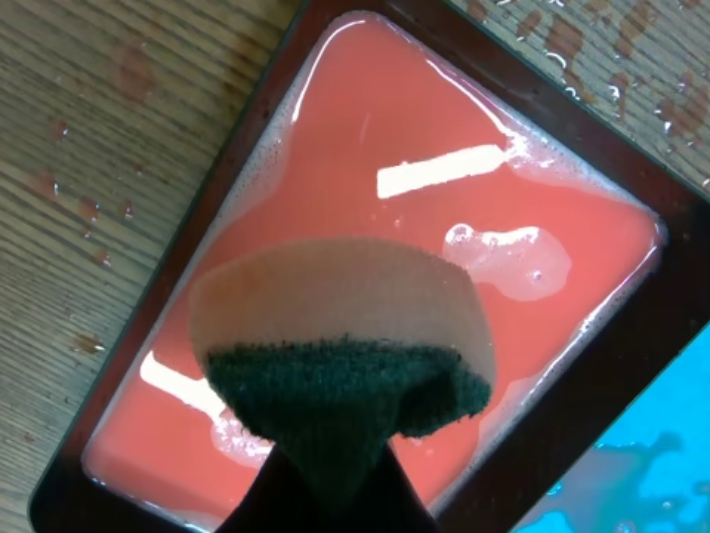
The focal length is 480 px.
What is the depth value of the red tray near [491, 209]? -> 207 mm
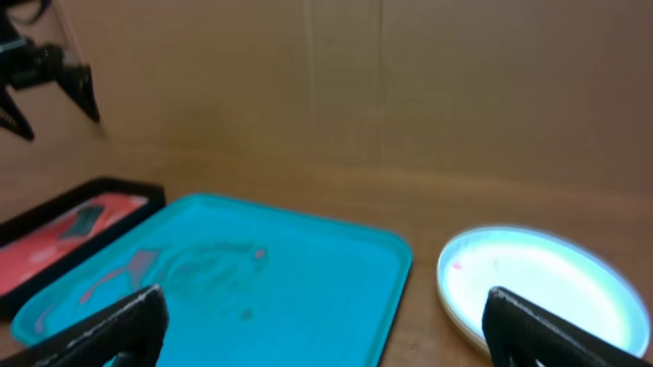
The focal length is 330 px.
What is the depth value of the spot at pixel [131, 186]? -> 625 mm
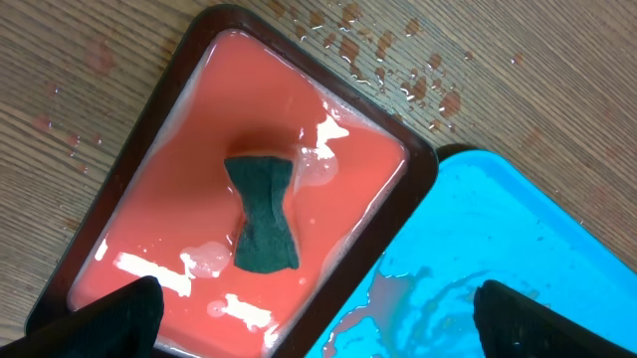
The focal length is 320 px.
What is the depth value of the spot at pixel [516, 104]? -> 271 mm
